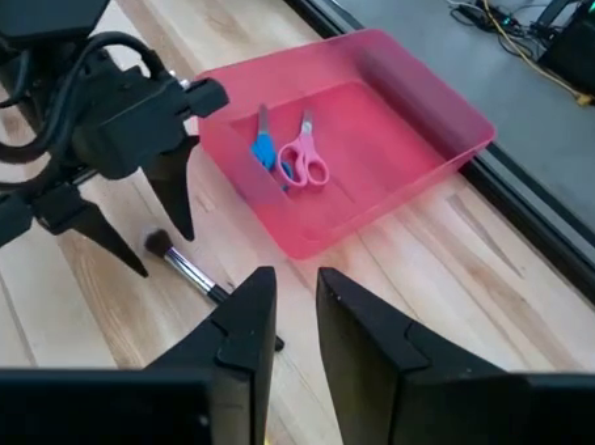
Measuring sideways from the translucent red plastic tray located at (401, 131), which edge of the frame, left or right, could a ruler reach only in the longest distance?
left
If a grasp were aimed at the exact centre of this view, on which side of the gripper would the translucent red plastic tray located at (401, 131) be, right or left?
right
